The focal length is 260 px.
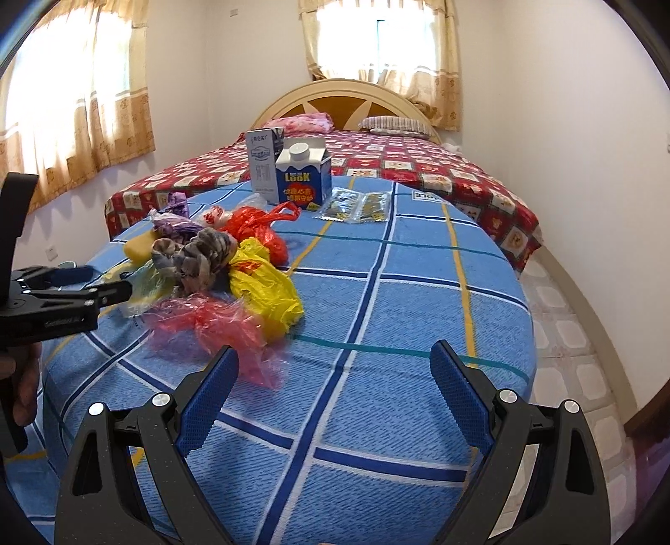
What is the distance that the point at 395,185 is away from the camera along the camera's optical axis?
445 millimetres

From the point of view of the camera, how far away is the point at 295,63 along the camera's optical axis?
1.971m

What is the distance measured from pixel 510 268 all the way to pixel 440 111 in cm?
248.3

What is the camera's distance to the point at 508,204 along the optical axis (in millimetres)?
544

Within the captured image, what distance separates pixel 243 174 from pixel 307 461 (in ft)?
2.455

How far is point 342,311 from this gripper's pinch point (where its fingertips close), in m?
0.068

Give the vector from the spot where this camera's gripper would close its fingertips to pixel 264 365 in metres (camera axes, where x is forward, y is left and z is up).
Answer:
(0.011, 0.040, -0.016)

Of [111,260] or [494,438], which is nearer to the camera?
[494,438]

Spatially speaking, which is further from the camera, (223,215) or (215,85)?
(215,85)

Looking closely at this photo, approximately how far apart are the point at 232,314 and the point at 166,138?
2680mm

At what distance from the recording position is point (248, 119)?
2385mm

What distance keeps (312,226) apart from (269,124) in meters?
2.134

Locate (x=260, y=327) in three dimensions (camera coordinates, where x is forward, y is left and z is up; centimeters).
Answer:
(14.6, 4.2, -3.1)

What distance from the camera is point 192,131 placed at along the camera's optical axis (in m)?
2.198

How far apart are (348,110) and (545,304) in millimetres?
2308

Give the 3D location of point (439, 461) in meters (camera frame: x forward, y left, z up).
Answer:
(0.088, -0.049, -0.085)

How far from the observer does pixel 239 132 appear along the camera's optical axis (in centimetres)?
247.6

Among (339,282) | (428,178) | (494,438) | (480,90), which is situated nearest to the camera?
(494,438)

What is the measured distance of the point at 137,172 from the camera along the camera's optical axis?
165.7 cm

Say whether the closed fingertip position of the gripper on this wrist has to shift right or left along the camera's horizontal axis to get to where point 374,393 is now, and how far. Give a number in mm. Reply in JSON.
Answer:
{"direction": "right", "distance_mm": 23}

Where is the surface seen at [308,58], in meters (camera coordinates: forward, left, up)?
(1.907, 0.225, 2.156)

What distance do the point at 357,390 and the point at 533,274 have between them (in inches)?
67.53

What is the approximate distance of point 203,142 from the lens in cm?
242.5

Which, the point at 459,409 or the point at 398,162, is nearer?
the point at 459,409

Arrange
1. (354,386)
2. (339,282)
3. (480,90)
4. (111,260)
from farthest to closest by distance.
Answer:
(480,90) → (111,260) → (339,282) → (354,386)

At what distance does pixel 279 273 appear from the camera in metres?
0.190

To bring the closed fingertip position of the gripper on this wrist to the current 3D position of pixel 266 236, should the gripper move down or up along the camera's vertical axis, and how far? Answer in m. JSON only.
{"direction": "up", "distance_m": 0.075}
